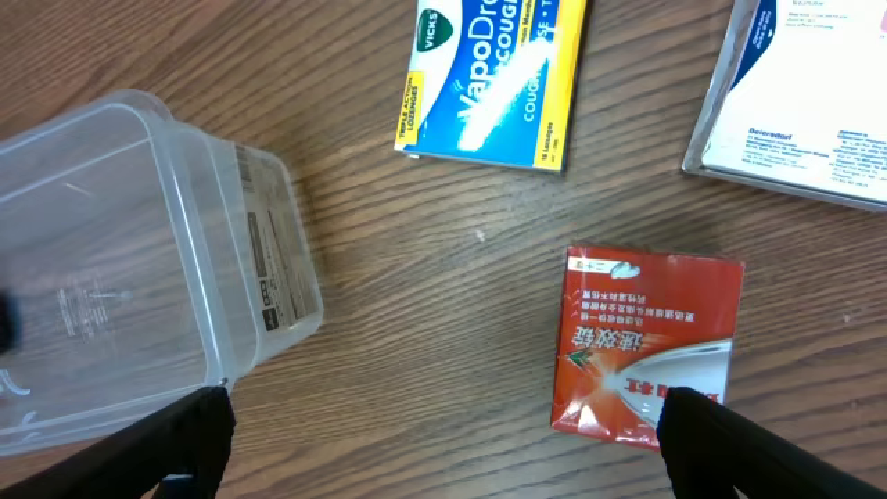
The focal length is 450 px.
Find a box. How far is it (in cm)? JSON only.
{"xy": [652, 302], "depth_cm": 19.4}
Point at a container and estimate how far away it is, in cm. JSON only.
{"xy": [158, 279], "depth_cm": 30.3}
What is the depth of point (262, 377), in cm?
28.5
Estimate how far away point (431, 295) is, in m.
0.251
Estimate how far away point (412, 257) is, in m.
0.253
